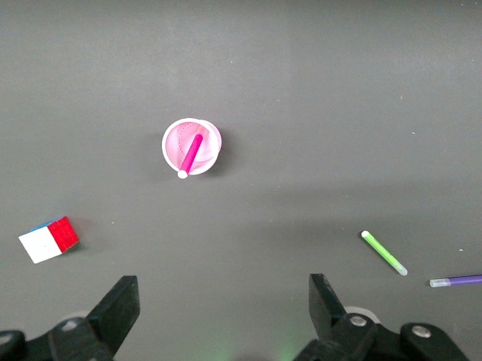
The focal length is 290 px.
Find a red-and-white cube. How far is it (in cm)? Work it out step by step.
Location: (47, 241)
Edges: (41, 225), (57, 255)
Size in pixels = sqrt((57 - 41)**2 + (255 - 225)**2) = 34 px
Physical size ~ 6.3 cm
Distance from the camera = focal length * physical size / size in pixels = 290 * 6.3 / 34 = 53.7 cm
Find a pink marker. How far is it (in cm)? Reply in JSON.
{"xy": [190, 158], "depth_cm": 47.5}
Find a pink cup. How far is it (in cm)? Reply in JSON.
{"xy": [179, 135], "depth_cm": 53.2}
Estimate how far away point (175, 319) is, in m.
0.649
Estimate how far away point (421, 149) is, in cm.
55.4
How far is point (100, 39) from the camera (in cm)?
51.8
